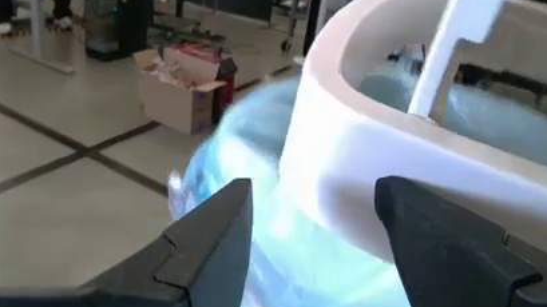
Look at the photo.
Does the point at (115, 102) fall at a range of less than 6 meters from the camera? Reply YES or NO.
YES.

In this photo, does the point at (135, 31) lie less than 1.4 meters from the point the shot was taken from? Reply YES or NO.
NO.

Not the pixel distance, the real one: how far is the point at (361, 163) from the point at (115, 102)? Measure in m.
2.92 meters.

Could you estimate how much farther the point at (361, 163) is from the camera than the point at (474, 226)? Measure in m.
0.03 meters.

